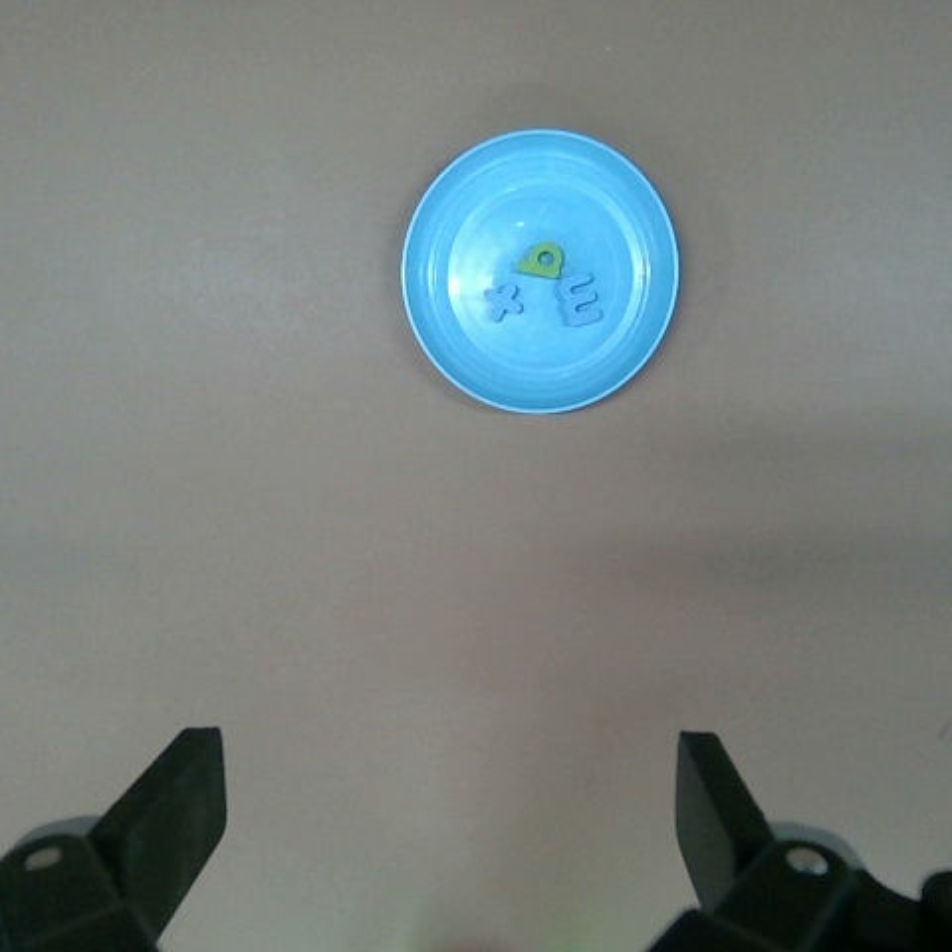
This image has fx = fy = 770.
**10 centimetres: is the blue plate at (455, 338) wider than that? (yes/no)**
yes

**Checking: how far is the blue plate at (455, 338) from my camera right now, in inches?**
22.5 inches

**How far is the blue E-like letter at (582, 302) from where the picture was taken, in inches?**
22.3 inches

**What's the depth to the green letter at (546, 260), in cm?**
56.4 centimetres

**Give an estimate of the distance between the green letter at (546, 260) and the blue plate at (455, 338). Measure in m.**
0.088 metres

